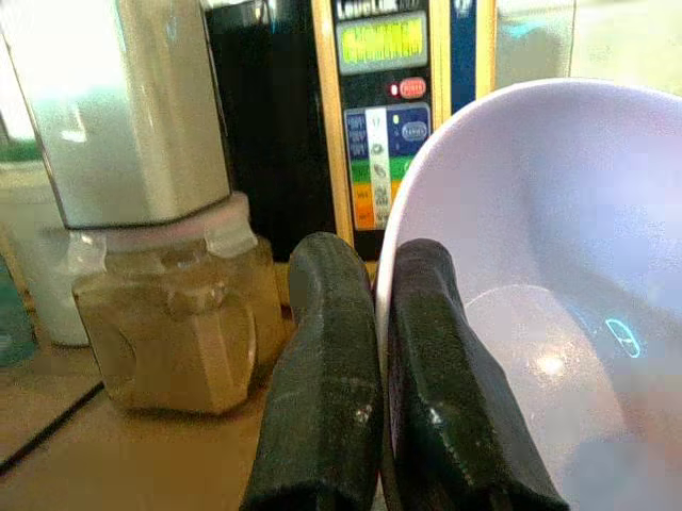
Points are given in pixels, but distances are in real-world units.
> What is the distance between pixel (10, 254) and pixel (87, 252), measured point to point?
Roughly 8.6 inches in a straight line.
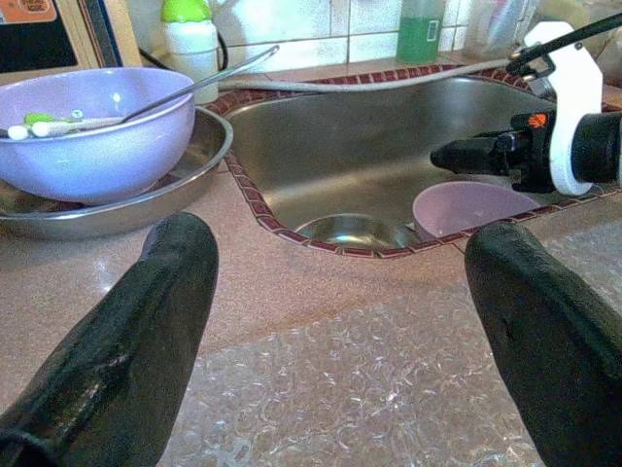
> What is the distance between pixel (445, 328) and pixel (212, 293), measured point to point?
Roughly 5.0 inches in a straight line.
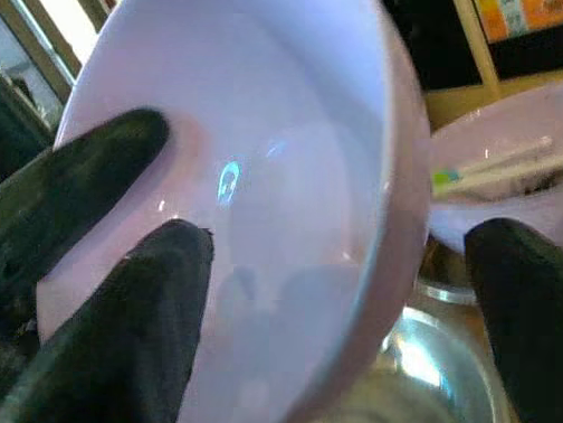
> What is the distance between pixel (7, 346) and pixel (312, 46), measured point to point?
Roughly 5.3 inches in a straight line.
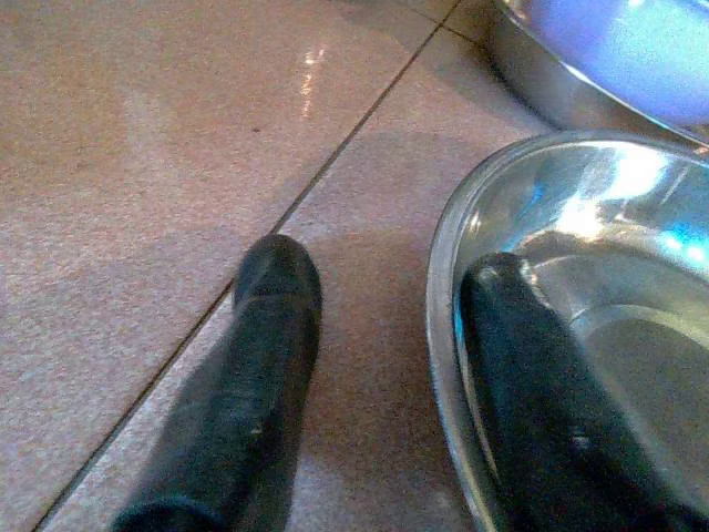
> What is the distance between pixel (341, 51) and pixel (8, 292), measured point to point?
Roughly 6.3 inches in a straight line.
